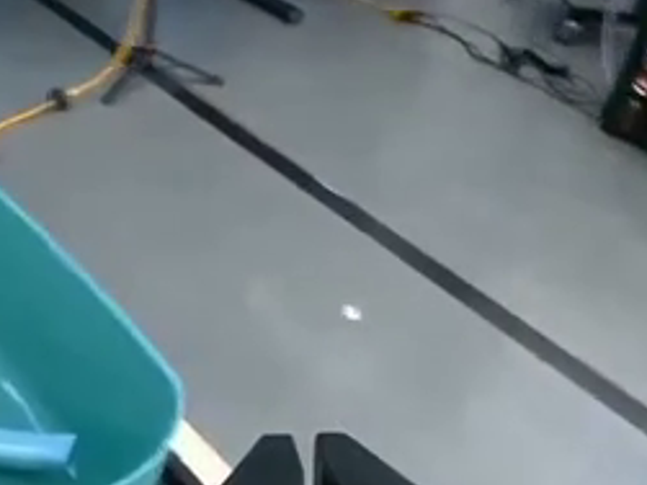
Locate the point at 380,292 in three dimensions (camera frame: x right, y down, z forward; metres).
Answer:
(0.123, 0.116, 1.909)

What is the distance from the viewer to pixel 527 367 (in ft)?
5.82

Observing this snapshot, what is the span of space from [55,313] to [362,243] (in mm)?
1748

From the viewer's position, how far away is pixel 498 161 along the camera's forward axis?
2.54m

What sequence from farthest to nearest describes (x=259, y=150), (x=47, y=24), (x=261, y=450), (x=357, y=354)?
(x=47, y=24) → (x=259, y=150) → (x=357, y=354) → (x=261, y=450)

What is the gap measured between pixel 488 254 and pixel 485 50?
4.556 feet

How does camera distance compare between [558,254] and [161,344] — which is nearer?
[161,344]

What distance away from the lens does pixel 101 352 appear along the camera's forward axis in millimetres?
299

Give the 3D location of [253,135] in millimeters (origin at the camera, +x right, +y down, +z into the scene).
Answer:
(-205, -301, 2436)

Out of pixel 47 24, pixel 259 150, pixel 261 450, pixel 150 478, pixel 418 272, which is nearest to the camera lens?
pixel 261 450

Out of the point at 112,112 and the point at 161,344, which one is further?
the point at 112,112

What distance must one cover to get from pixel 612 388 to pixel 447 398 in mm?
363

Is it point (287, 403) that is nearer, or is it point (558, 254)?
point (287, 403)

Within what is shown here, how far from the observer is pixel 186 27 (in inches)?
118.92

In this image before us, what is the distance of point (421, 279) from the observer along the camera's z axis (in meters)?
1.97

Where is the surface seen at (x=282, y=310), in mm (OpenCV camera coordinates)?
(-91, 148, 1798)

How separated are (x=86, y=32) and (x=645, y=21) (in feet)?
5.82

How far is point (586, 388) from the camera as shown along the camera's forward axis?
1.75 m

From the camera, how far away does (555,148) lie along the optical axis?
267.5 cm

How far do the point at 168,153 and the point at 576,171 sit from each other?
118.2cm

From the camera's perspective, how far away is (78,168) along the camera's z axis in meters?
2.15

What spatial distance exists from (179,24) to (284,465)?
3.09 metres

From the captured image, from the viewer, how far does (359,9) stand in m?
3.42
